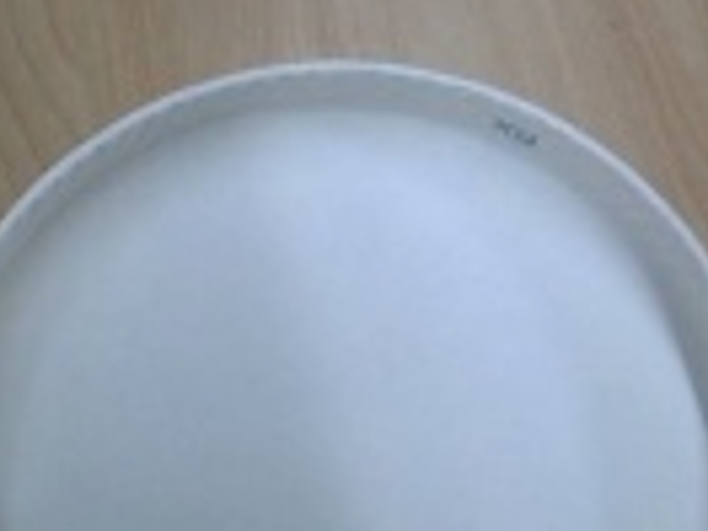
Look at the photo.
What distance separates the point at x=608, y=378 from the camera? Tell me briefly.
8.0 centimeters.
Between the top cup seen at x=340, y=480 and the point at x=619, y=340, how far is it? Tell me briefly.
About 2.1 centimeters.
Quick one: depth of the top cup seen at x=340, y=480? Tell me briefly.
Approximately 7.6 centimeters.
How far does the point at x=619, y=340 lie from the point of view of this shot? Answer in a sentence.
Its depth is about 8.1 centimeters.
